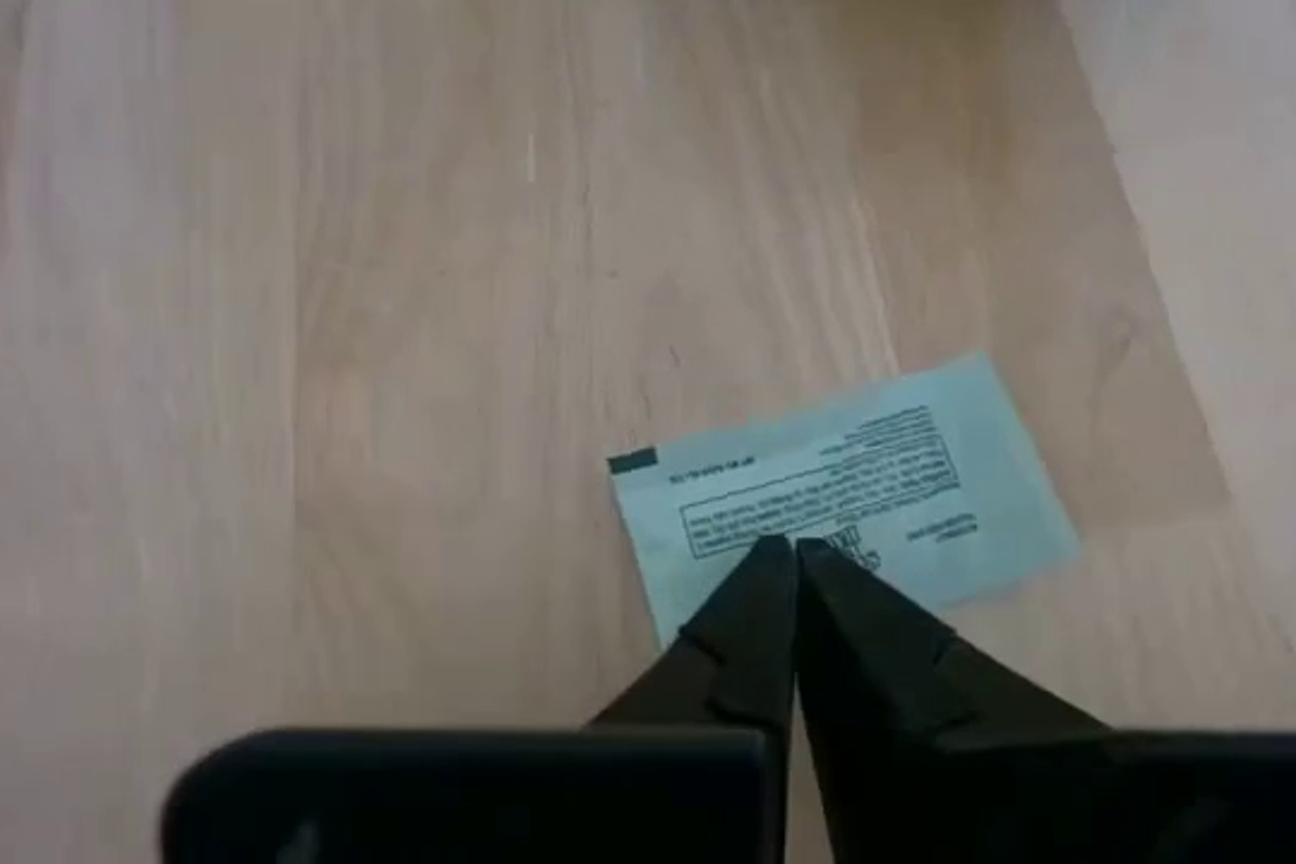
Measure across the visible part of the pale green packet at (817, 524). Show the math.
Real span ~ 6.3 cm
Endpoints: (641, 574), (1041, 462)
Apparent span = sqrt((1041 - 641)**2 + (574 - 462)**2) = 415 px
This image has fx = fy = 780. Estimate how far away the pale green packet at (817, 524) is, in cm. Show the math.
Depth = focal length * real span / apparent span = 780 * 6.3 / 415 = 11.8 cm
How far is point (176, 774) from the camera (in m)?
0.100
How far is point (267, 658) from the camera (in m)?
0.104
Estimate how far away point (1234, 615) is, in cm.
11.4
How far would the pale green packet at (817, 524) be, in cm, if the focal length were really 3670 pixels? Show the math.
Depth = focal length * real span / apparent span = 3670 * 6.3 / 415 = 55.7 cm
